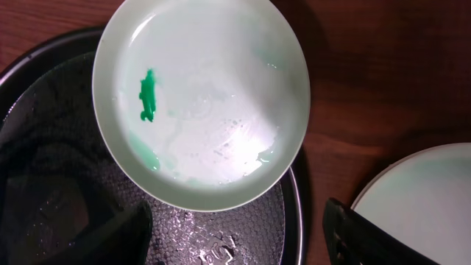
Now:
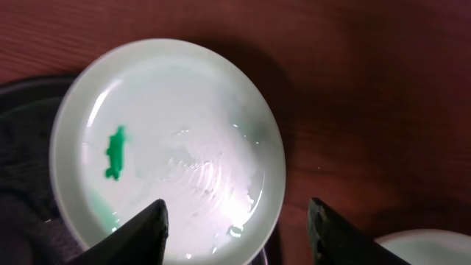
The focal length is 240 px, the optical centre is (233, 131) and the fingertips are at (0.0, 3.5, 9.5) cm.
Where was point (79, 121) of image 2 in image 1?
[112, 70]
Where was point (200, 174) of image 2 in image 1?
[227, 107]
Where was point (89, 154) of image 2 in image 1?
[124, 101]
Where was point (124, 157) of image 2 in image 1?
[156, 99]
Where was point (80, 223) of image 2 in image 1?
[126, 164]
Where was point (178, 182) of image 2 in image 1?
[207, 117]
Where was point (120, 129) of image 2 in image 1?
[149, 72]
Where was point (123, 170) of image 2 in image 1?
[156, 111]
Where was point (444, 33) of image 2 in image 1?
out of view
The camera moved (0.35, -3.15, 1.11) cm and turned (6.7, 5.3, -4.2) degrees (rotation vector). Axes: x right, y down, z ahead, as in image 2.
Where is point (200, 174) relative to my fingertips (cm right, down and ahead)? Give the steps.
In image 1: (227, 107)
Lens distortion: small
With the camera's turn undone = (227, 107) rotated by (-6.7, -5.3, 4.2) degrees = (206, 134)
Disparity in y = 134 - 174 = -40 px
Pixels from centre = 134 - 131 = 3 px
Depth = (focal length × move down - pixels from centre × move ahead) / disparity = (240 × (-3.15) - 3 × 1.11) / (-40) = (-756 - 3.33) / (-40) = -759.33 / (-40) = 19.0 cm
Right of the camera = (x - centre x) × depth / focal length = (200 - 233) × 19.0 / 240 = -2.6 cm
Down from the camera = (y - centre y) × depth / focal length = (174 - 131) × 19.0 / 240 = 3.4 cm
Offset = (right, down, depth) - fingertips = (-2.6, 3.4, 19.0) - (0.0, 3.5, 9.5) = (-2.6, -0.1, 9.5) cm
Between the fingers? no
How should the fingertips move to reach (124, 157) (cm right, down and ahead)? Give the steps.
In image 1: (156, 99)
Lens distortion: small
With the camera's turn undone = (156, 99) rotated by (-6.7, -5.3, 4.2) degrees = (133, 120)
Disparity in y = 120 - 157 = -37 px
Pixels from centre = 120 - 131 = -11 px
Depth = (focal length × move down - pixels from centre × move ahead) / disparity = (240 × (-3.15) - (-11) × 1.11) / (-37) = (-756 - (-12.21)) / (-37) = -743.79 / (-37) = 20.1 cm
Right of the camera = (x - centre x) × depth / focal length = (124 - 233) × 20.1 / 240 = -9.1 cm
Down from the camera = (y - centre y) × depth / focal length = (157 - 131) × 20.1 / 240 = 2.2 cm
Offset = (right, down, depth) - fingertips = (-9.1, 2.2, 20.1) - (0.0, 3.5, 9.5) = (-9.1, -1.3, 10.6) cm
Between the fingers? no
